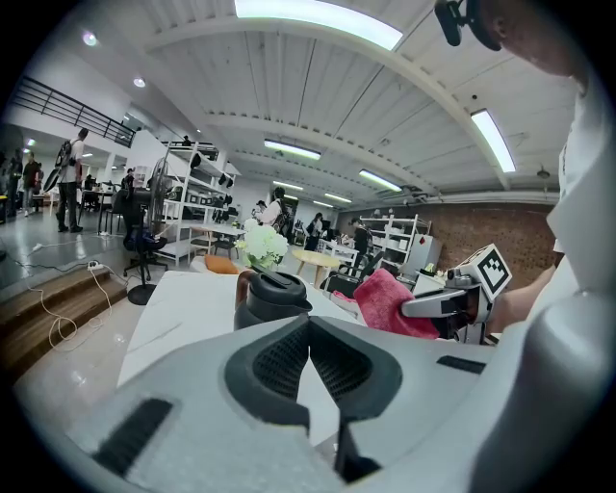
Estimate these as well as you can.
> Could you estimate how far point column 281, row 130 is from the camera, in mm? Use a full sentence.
The depth of point column 281, row 130 is 2352 mm.
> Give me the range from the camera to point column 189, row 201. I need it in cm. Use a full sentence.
The z-distance from the camera to point column 189, row 201 is 213.6 cm.
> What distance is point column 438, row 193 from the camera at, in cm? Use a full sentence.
Along the camera's viewing axis, point column 438, row 193 is 309.1 cm out.
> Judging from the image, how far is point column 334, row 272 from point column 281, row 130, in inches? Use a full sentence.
The estimated distance from point column 281, row 130 to point column 334, row 272 is 108.3 in.
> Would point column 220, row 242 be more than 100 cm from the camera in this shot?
yes
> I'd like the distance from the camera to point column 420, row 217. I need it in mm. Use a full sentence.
Point column 420, row 217 lies at roughly 3662 mm from the camera.
